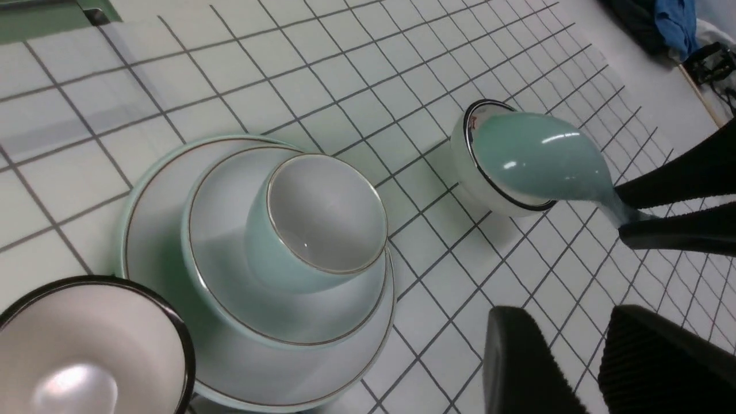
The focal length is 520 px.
> To pick up the cup near x=318, y=222, how wide is it across? Round it. Reply in plain English.
8 centimetres, roughly.
> I want to know how far the bowl near x=98, y=348 is from the spoon near x=537, y=156. Round it. Reply in plain English.
My estimate is 22 centimetres.
> Any idea how far the cup near x=318, y=222 is from the plate near x=287, y=319? Round it. Reply in plain English.
Around 6 centimetres, point to point.
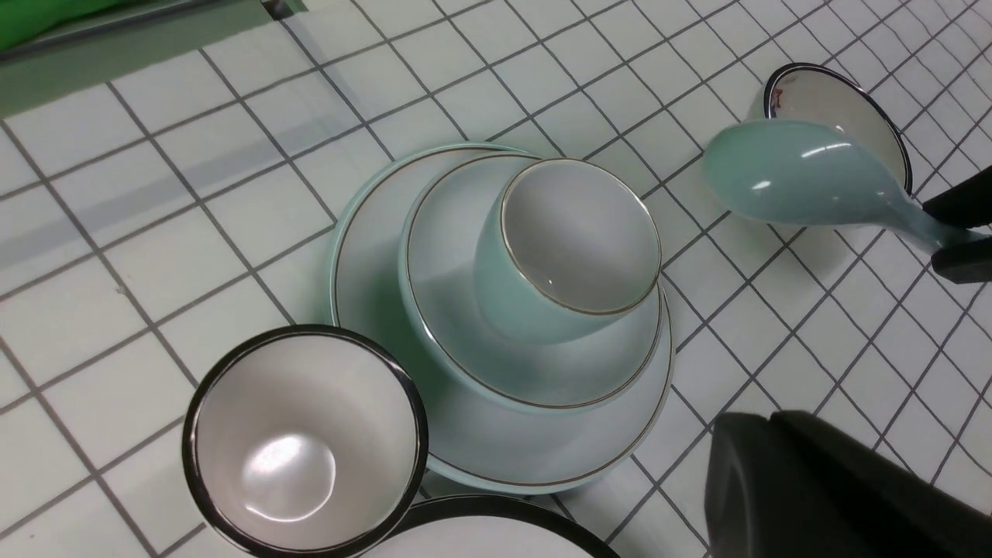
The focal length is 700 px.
> I want to know how far the plate near x=566, y=377 is from the cup near x=566, y=270. Round it. Reply in plain English.
My estimate is 5 centimetres.
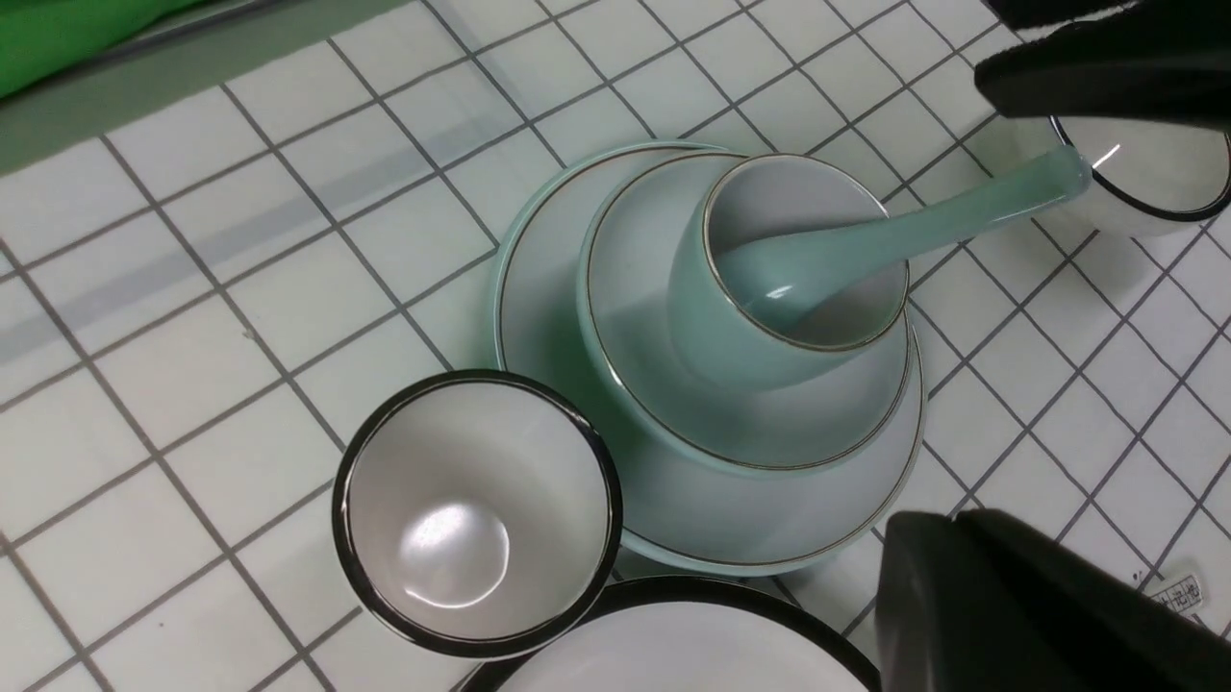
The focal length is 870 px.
> I want to know how far the plate near x=681, y=632 is from the bowl near x=476, y=488. Round it. Reply in plain English.
My estimate is 9 centimetres.
